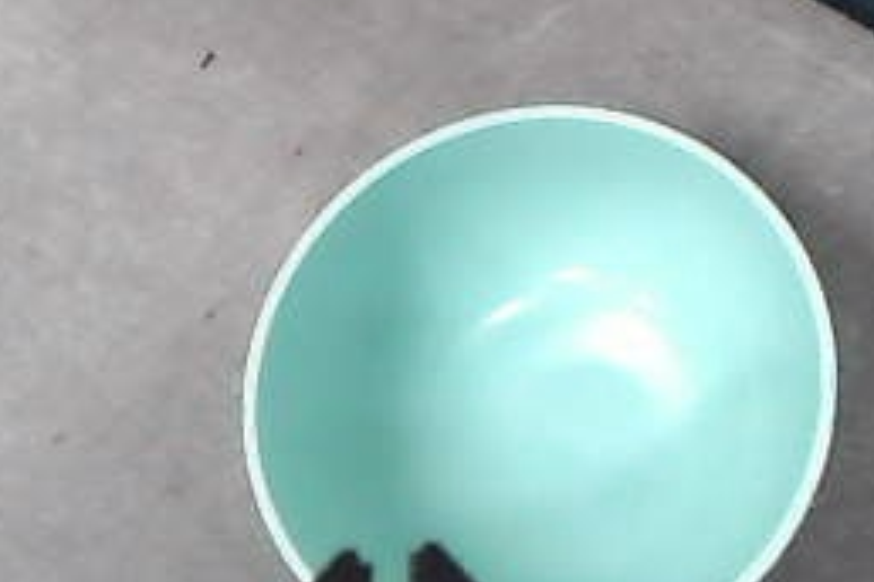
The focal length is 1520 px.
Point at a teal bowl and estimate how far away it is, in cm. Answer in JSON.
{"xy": [547, 356], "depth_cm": 35.8}
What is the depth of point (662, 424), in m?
0.343
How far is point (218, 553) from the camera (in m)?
0.369
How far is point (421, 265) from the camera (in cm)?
35.0
